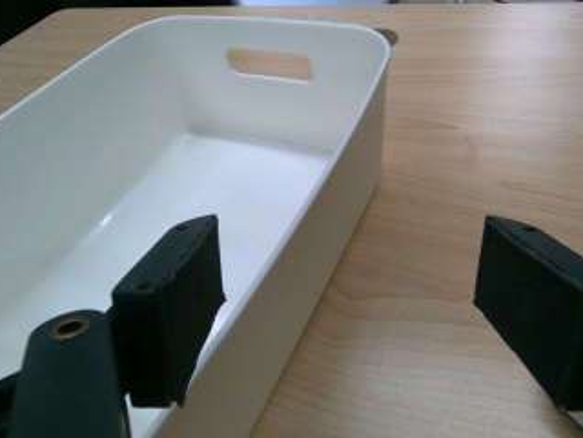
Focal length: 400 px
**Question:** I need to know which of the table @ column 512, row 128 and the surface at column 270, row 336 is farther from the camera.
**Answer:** I think the table @ column 512, row 128.

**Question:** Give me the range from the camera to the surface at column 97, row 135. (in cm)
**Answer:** The depth is 29.0 centimeters.

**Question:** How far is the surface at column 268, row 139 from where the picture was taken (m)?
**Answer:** Looks like 0.325 meters.

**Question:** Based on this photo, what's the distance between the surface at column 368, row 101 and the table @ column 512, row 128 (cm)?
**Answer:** ~16.0 centimeters

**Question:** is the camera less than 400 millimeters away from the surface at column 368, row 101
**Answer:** yep

